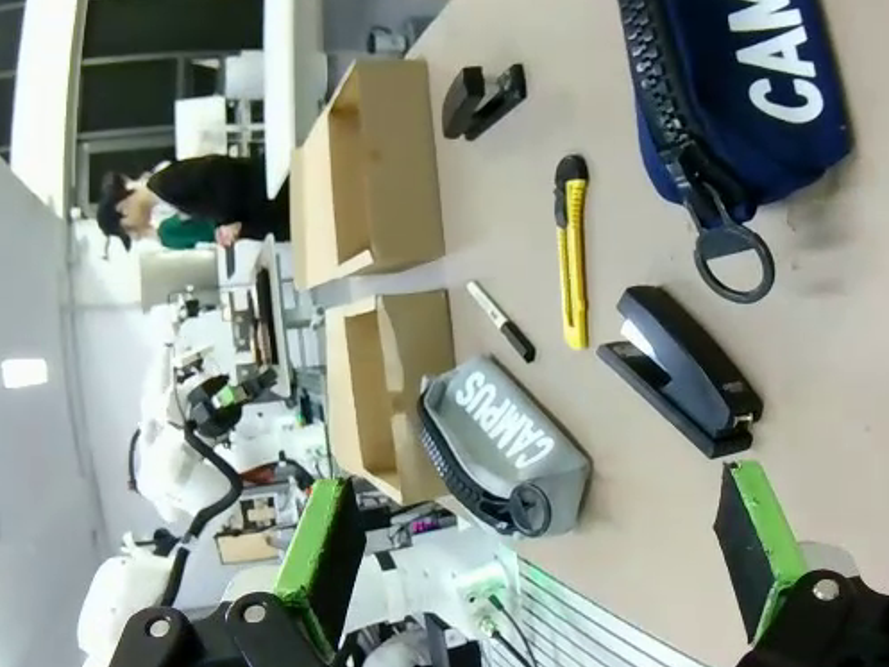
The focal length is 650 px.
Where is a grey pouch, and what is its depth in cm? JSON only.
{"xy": [501, 455], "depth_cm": 54.1}
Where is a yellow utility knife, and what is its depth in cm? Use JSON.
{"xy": [573, 177], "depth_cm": 47.4}
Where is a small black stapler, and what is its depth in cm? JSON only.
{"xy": [469, 115], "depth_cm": 56.7}
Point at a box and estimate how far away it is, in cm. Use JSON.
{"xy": [378, 208], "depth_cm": 71.3}
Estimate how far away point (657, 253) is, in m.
0.41
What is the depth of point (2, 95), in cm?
400.2
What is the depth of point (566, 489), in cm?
49.6
